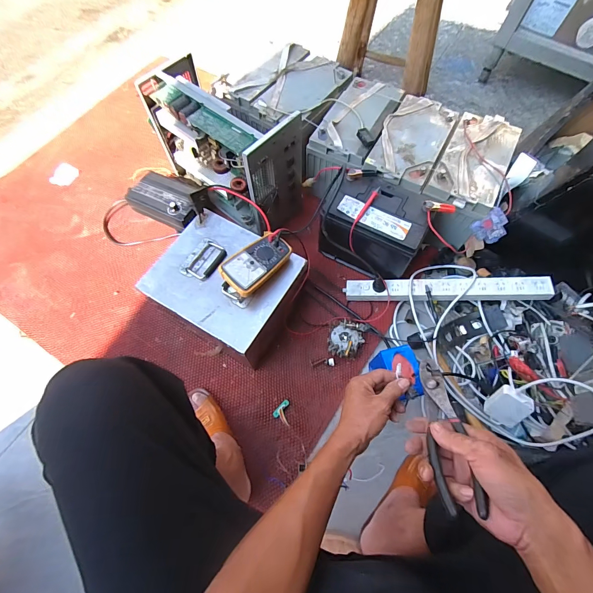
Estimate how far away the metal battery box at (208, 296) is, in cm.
82.1
